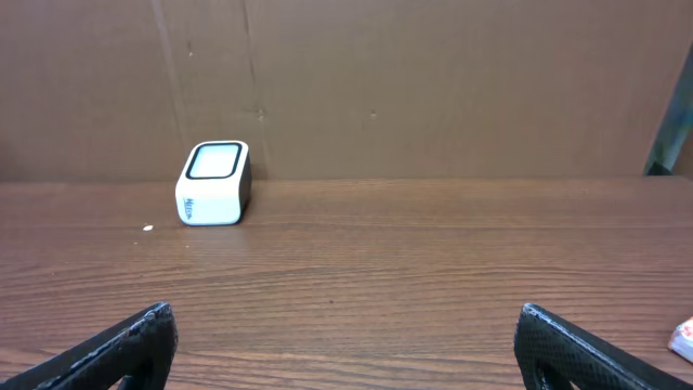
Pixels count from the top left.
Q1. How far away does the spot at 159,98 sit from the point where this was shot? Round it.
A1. about 60 centimeters

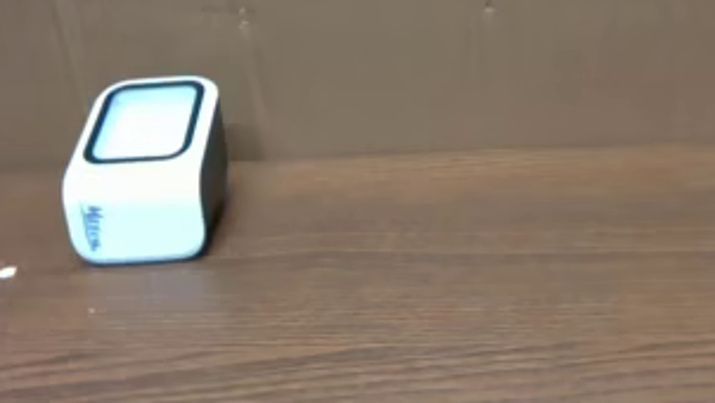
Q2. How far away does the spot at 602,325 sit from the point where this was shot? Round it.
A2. about 41 centimeters

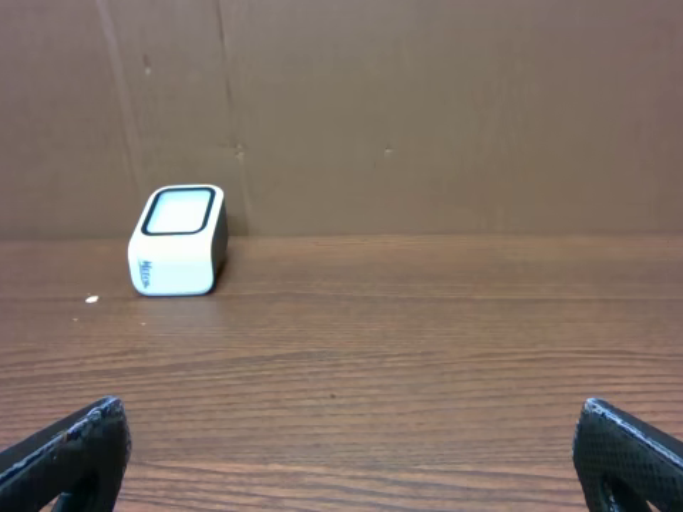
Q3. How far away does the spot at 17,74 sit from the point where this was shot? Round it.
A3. about 59 centimeters

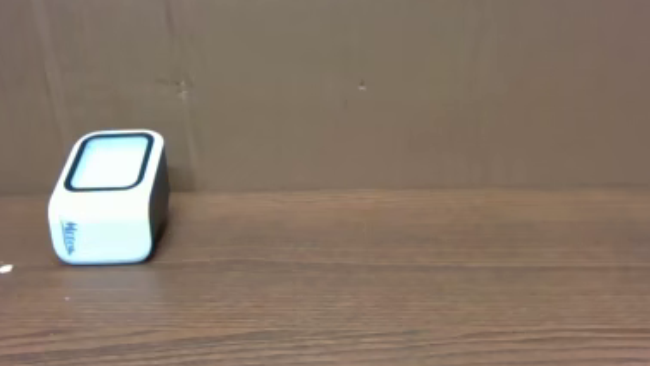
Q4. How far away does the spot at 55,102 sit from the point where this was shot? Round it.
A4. about 62 centimeters

